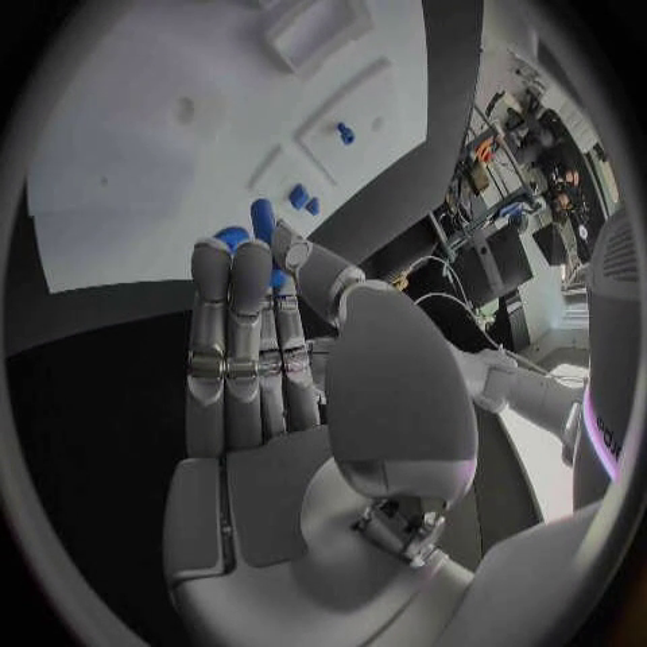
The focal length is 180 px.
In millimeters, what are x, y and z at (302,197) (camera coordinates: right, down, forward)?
(-19, -124, 203)

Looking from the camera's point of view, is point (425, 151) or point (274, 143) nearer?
point (274, 143)

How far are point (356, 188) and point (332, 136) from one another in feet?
0.409

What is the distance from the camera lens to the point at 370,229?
0.467 metres

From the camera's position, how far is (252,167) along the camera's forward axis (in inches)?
6.11

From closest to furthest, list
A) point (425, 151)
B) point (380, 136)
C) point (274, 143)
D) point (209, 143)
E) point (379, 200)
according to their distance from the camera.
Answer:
point (209, 143) < point (274, 143) < point (380, 136) < point (425, 151) < point (379, 200)

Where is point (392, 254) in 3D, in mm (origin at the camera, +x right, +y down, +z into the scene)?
(577, -422, 1281)

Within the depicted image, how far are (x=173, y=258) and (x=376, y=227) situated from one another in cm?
48.0

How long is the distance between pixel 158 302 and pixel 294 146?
28.7cm

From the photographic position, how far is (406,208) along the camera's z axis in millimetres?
436

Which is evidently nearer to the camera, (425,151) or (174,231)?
(174,231)

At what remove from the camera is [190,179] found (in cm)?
12.2

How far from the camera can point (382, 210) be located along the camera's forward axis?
394mm

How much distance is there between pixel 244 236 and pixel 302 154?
116 millimetres

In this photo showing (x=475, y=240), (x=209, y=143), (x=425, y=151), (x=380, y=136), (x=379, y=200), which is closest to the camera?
(x=209, y=143)

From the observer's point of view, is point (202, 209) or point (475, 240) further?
point (475, 240)

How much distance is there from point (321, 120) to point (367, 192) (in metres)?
0.189

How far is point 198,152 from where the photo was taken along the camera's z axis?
0.106 metres

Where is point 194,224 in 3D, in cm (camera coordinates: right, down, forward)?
(-14.3, -9.2, 17.0)

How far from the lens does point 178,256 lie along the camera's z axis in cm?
19.2

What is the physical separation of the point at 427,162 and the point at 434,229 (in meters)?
0.916

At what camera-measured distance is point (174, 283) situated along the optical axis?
0.229 meters

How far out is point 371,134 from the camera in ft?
0.570
